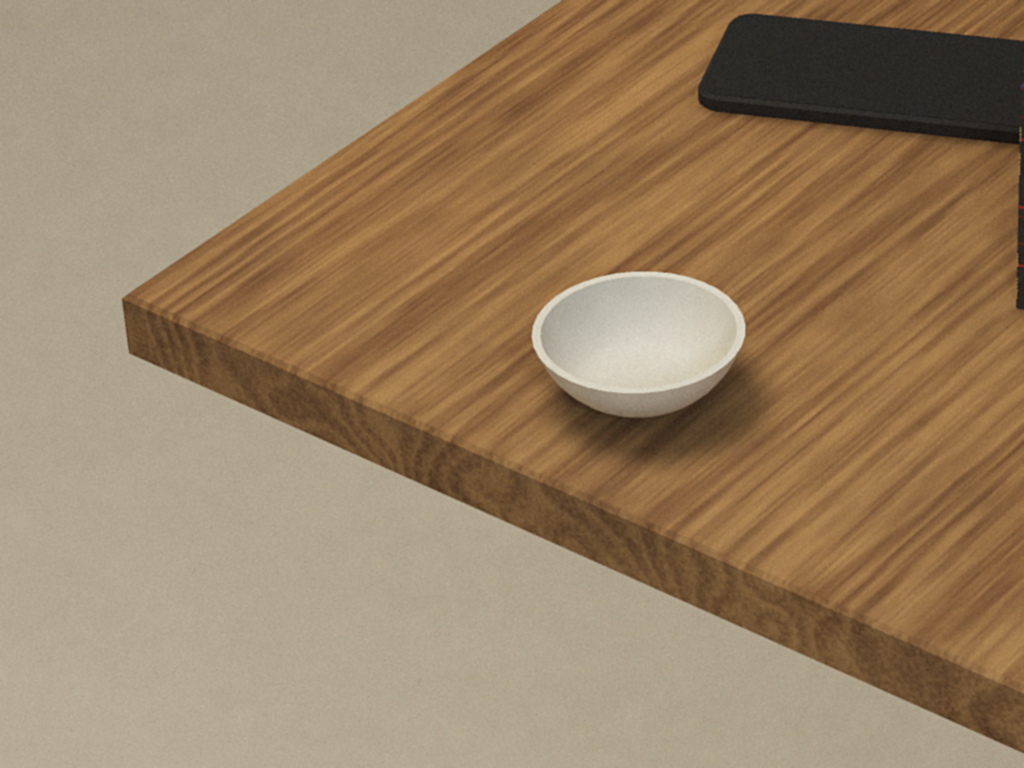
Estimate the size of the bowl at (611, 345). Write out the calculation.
True span: about 7.6 cm
Edge pixels: (533, 345), (741, 345)
Span in pixels = 741 - 533 = 208 px
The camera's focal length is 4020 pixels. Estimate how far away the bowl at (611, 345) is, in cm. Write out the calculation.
Distance = focal length * true span / span in pixels = 4020 * 7.6 / 208 = 146.9 cm
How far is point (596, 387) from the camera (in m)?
1.448
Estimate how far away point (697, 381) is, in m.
1.448
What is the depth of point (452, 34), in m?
3.198
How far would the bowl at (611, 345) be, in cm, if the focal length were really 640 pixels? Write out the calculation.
Distance = focal length * true span / span in pixels = 640 * 7.6 / 208 = 23.4 cm
